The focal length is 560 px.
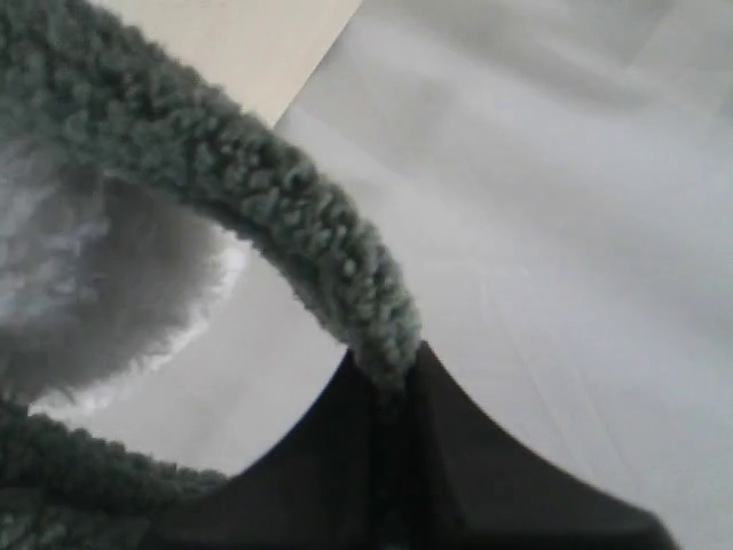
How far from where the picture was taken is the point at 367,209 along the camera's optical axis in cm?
51.5

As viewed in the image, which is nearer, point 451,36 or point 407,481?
point 407,481

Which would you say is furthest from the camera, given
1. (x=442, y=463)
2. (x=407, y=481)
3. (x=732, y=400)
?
(x=732, y=400)

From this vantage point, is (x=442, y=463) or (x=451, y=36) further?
(x=451, y=36)

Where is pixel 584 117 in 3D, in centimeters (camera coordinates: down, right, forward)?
(-11.9, 19.2, 49.8)

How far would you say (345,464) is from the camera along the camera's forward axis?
7.1 cm

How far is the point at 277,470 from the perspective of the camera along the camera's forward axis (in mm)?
70

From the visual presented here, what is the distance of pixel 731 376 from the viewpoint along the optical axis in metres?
0.486

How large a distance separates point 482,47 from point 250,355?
349 mm

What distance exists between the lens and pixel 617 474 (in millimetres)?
487

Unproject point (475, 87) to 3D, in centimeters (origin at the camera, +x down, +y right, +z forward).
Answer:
(-14.9, 10.0, 51.2)

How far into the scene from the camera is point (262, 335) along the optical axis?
1.666 ft

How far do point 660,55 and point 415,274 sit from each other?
0.285m

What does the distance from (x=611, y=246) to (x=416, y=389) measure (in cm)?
44.7

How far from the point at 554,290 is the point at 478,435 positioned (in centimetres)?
44.0

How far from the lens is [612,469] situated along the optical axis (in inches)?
19.16

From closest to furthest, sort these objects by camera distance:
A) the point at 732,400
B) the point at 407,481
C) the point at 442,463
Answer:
the point at 442,463
the point at 407,481
the point at 732,400

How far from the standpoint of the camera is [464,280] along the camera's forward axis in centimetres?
49.7

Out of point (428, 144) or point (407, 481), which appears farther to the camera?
point (428, 144)

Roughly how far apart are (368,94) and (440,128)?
0.250 feet

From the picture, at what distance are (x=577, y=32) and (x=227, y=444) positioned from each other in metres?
0.479

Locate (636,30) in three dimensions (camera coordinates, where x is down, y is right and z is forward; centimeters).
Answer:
(-19.5, 23.7, 50.0)

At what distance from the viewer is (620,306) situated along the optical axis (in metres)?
0.491
